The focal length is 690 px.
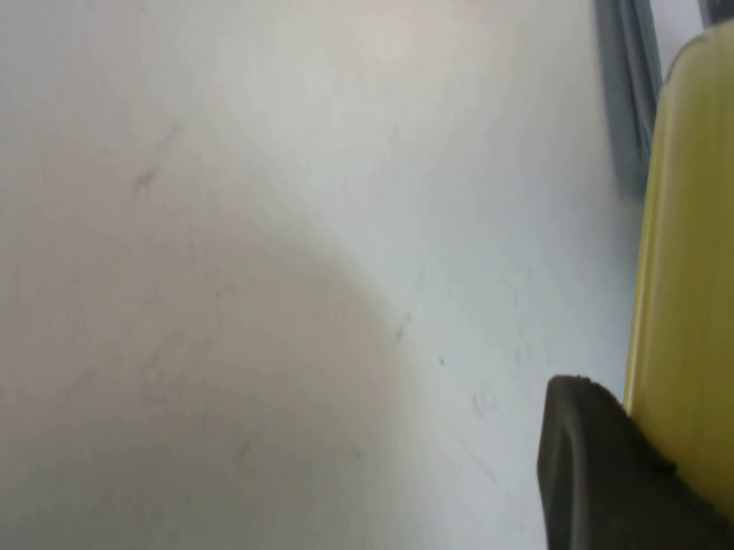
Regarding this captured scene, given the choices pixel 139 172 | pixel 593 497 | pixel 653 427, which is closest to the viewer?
pixel 593 497

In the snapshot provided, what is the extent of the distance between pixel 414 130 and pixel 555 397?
7.46 inches

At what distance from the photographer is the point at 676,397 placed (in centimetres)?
10.2

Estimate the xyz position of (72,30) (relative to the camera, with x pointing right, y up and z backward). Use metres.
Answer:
(-0.086, 0.076, -0.211)

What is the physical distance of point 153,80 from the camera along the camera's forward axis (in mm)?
224

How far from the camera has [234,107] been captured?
23.9 cm

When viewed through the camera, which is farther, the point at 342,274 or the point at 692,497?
the point at 342,274

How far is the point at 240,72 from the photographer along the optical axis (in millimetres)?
242

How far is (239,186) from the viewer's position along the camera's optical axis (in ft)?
0.768

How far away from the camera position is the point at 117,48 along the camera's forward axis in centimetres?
21.8

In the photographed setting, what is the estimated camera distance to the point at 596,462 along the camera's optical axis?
3.28 inches

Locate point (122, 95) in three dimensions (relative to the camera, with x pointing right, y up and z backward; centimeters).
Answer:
(-7.3, 5.8, -21.7)

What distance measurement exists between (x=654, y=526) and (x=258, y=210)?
0.187 metres

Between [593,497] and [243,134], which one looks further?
[243,134]

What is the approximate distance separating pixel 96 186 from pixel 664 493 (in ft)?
0.591

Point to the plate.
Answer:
(688, 262)

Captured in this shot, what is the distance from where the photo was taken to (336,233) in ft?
0.827

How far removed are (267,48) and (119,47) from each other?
0.053 meters
